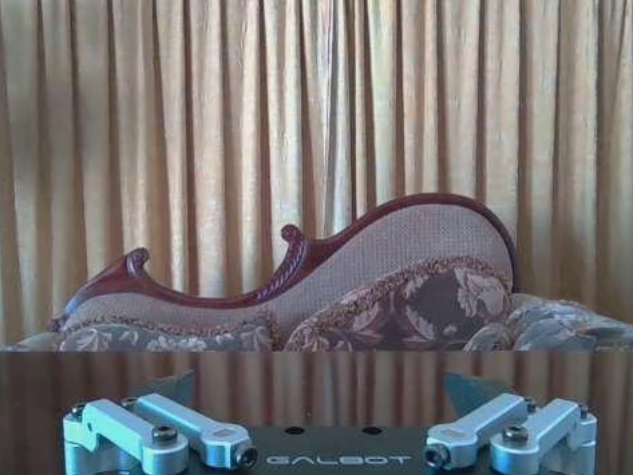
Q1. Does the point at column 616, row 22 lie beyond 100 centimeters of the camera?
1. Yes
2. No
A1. 1. Yes

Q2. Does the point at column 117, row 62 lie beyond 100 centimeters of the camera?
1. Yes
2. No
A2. 1. Yes

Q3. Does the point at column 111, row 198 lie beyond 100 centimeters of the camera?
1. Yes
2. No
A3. 1. Yes

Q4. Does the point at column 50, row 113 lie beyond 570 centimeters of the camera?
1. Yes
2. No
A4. 2. No

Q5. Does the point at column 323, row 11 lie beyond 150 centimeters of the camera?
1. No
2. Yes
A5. 2. Yes

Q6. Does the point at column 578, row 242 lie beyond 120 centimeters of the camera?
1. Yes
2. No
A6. 1. Yes

